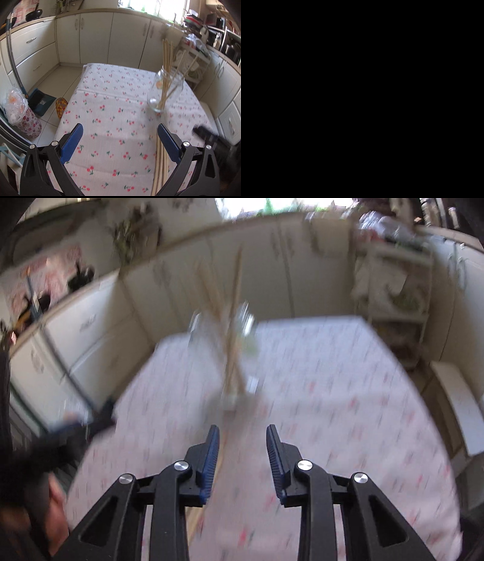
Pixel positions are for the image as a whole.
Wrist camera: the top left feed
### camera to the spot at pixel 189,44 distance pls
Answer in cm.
Roughly 54.0 cm.

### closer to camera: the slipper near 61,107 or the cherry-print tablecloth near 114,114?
The cherry-print tablecloth.

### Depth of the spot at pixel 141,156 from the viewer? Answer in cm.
Roughly 16.1 cm.

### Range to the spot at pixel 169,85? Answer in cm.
Roughly 19.2 cm.

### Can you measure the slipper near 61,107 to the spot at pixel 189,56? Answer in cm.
Roughly 113.2 cm.

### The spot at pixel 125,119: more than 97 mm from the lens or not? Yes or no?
Yes.

